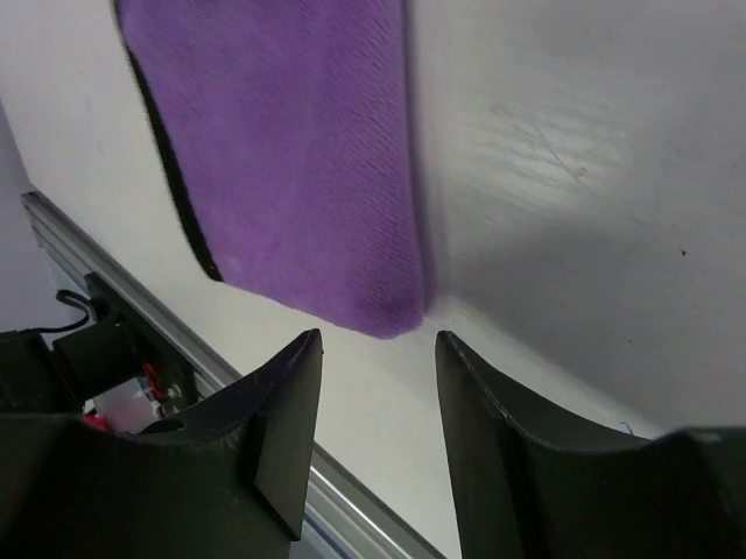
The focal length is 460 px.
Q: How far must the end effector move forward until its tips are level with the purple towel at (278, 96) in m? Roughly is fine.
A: 0.08 m
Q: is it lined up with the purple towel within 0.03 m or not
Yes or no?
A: no
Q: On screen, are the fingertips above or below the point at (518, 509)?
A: above
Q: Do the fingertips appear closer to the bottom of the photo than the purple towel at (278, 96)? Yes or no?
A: yes
